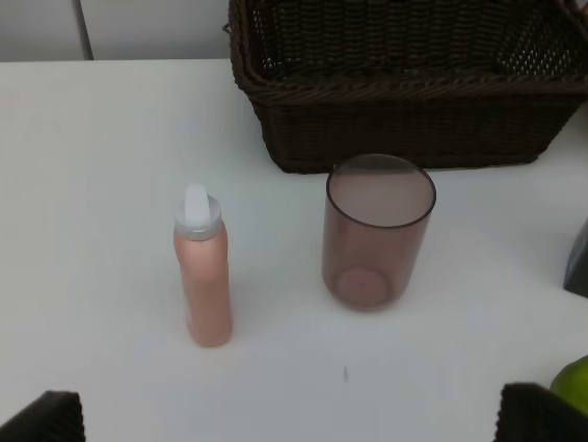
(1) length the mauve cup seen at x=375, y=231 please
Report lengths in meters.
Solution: 0.109 m
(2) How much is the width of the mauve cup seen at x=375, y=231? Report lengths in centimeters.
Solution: 6.5 cm
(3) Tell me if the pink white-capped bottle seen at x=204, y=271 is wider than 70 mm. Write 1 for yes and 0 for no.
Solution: 0
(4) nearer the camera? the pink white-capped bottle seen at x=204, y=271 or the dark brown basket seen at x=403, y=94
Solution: the pink white-capped bottle
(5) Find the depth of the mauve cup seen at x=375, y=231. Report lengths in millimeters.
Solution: 383 mm
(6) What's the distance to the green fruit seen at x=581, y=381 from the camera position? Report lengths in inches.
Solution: 14.4 in
